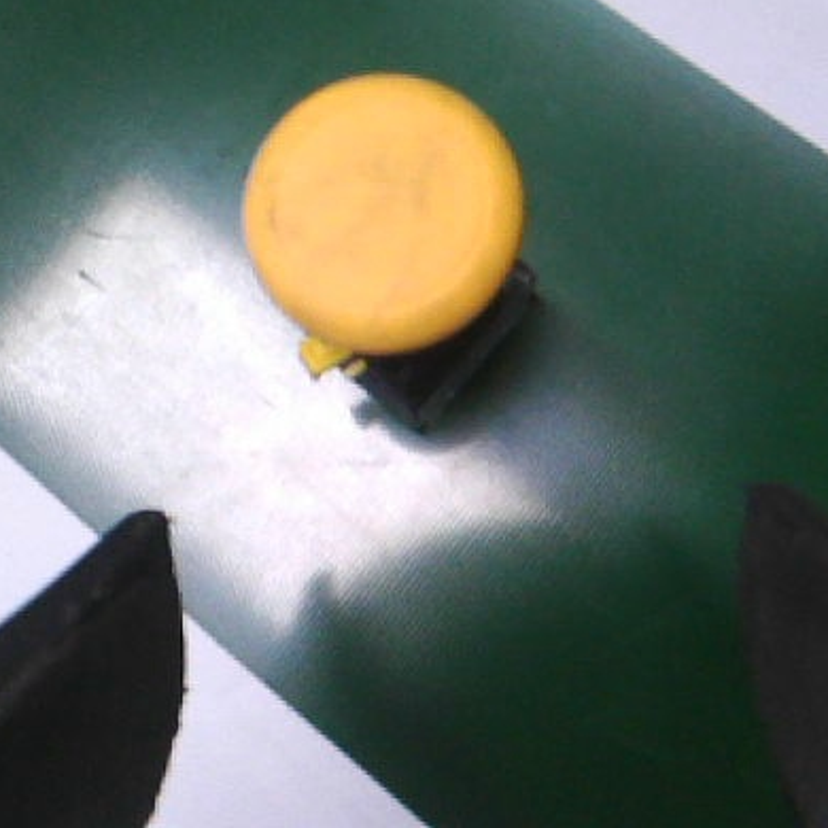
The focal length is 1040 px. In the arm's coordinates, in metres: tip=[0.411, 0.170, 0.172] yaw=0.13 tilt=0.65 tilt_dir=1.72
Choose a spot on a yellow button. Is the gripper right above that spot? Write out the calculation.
Yellow button: at (385, 196)
Going straight down, the gripper lands at: (478, 591)
Offset right in the picture: about -0.010 m
Offset up in the picture: about 0.047 m
Picture right, in the arm's axes = (cos(yaw), sin(yaw)) = (cos(0.13), sin(0.13)) = (0.992, 0.130)
Picture up, in the arm's axes = (-sin(yaw), cos(yaw)) = (-0.130, 0.992)
Move = offset right * picture right + offset up * picture up = -0.010 * (0.992, 0.130) + 0.047 * (-0.130, 0.992) = (-0.016, 0.045) m
Target = tip + move = (0.411, 0.170) + (-0.016, 0.045) = (0.395, 0.215) m
Distance to move = sqrt((-0.016)^2 + 0.045^2) = 0.048 m
Lined up (within 0.02 m)? 0.048 >= 0.02, so no
